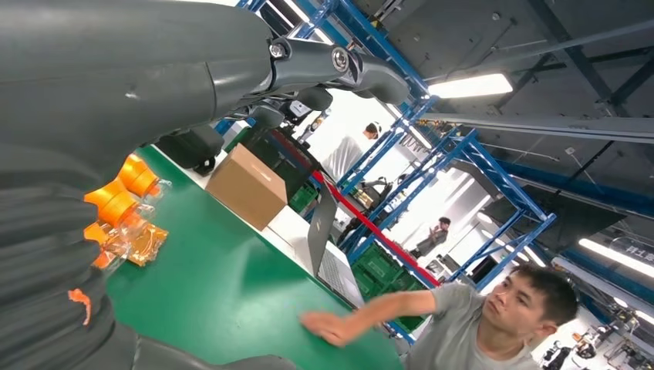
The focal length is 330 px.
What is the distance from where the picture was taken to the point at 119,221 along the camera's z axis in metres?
0.47

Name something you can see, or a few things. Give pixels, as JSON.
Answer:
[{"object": "bottle caps", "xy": [123, 193]}]
